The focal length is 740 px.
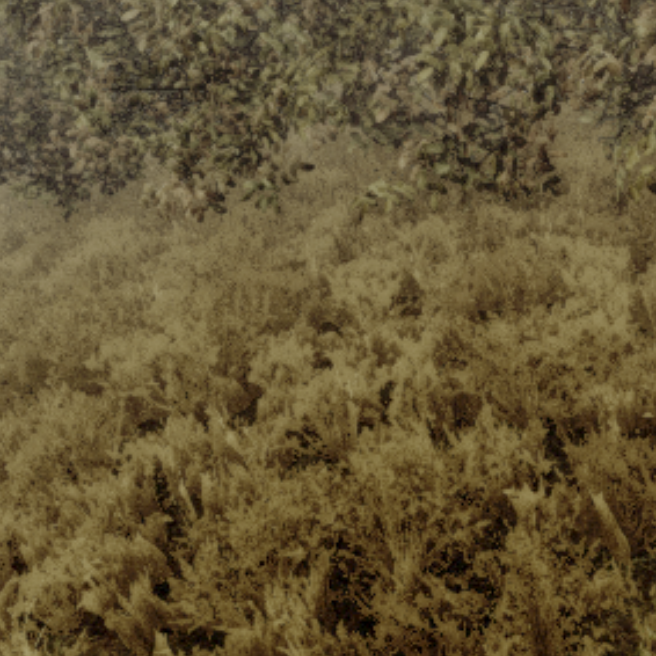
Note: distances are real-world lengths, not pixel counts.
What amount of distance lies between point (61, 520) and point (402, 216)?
3.90 m

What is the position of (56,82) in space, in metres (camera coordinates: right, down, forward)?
(-2.52, -2.35, 7.04)

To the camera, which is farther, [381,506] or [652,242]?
[652,242]

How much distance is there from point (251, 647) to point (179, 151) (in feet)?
13.0

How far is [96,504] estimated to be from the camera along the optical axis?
15.6ft

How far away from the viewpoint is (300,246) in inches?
264

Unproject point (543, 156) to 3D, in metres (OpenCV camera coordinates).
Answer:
(1.84, -1.46, 5.97)

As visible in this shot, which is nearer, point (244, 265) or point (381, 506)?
point (381, 506)

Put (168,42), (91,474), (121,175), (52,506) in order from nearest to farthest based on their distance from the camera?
(52,506) → (91,474) → (168,42) → (121,175)

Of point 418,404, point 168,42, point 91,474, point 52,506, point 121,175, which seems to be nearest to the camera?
point 418,404

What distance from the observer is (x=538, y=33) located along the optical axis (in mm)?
5161

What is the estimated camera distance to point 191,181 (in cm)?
619

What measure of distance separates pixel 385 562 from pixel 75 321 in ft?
12.5

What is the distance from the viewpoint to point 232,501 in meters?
4.17

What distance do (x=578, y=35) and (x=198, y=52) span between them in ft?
11.0

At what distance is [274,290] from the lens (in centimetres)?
618

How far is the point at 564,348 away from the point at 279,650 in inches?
80.2

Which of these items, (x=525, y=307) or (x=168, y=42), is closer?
(x=525, y=307)

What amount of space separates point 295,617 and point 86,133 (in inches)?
209

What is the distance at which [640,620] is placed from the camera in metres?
3.21

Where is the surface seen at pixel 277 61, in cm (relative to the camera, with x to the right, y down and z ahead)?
(-44, -237, 636)

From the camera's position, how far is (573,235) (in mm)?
5526

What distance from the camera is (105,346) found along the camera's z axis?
5811 millimetres
